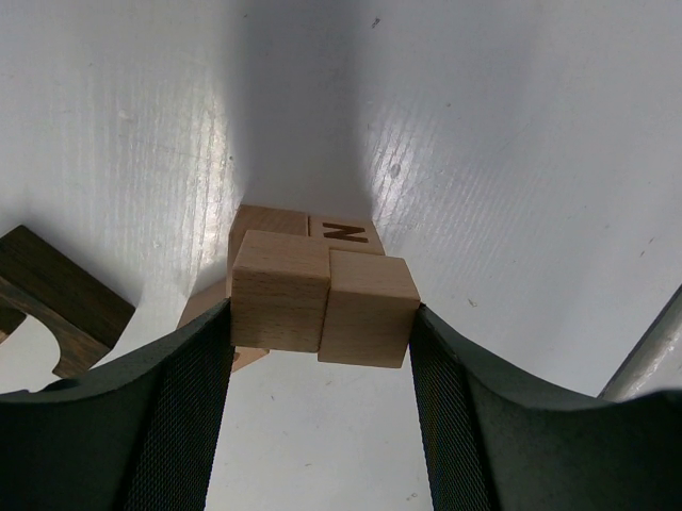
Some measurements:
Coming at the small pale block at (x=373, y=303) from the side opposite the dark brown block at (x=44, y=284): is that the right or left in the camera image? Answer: right
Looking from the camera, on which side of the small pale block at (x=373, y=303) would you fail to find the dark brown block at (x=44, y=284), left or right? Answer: right
